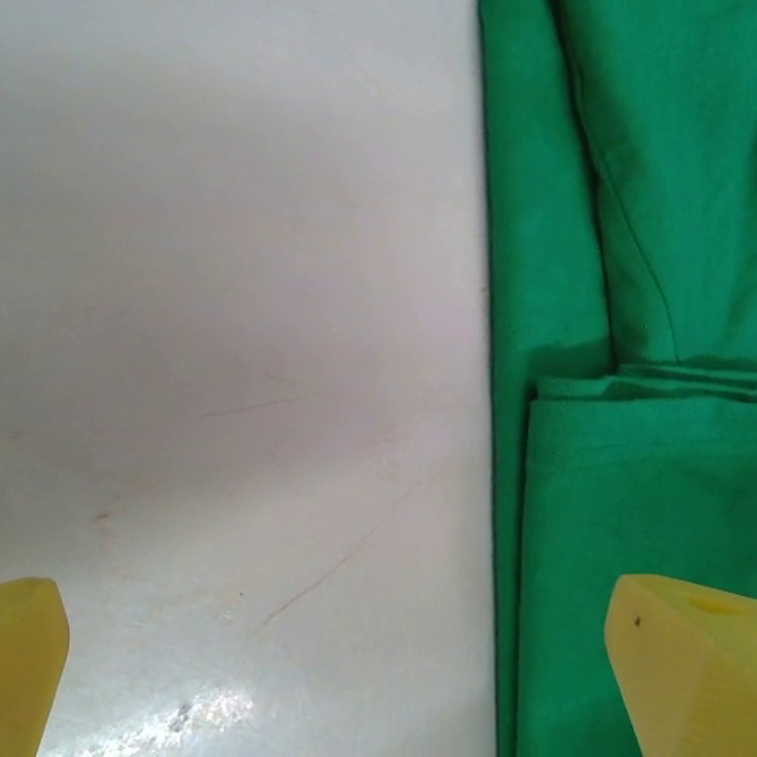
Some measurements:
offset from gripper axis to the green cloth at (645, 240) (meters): right by 0.103, then up by 0.025
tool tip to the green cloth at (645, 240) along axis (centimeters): 13.5
